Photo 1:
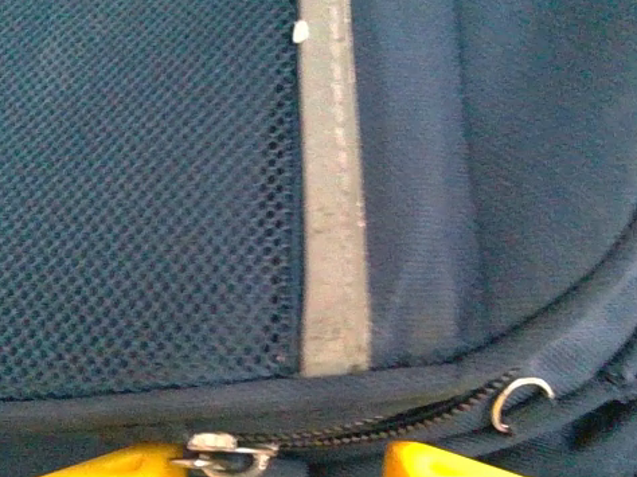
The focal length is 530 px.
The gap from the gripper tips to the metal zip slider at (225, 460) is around 15 millimetres.
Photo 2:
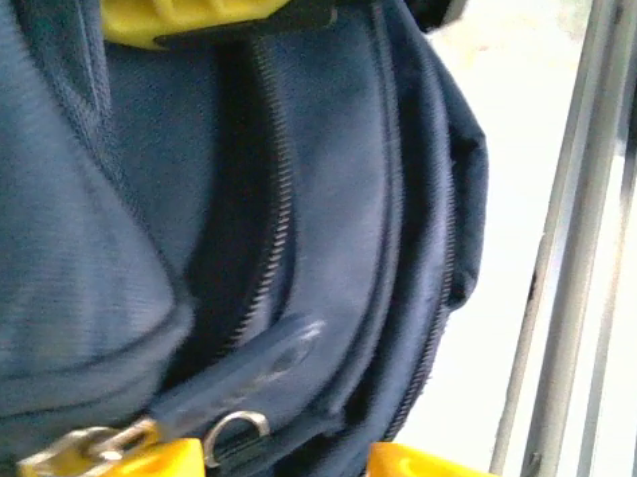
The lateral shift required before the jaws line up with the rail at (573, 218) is 153 millimetres to the right.
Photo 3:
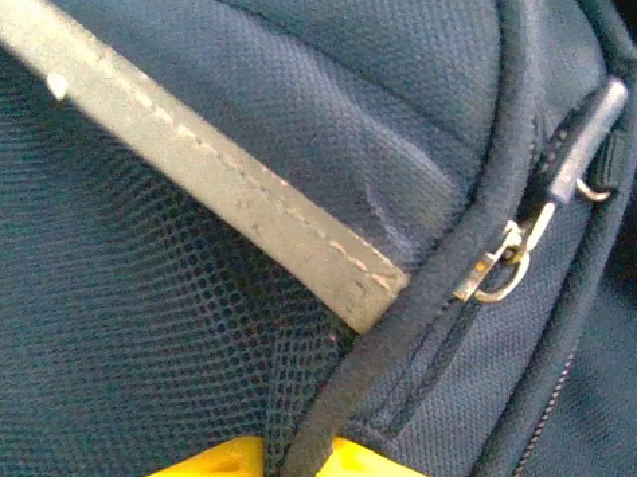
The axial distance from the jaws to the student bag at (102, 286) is 23 millimetres.
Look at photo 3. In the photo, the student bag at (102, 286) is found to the left of the gripper.
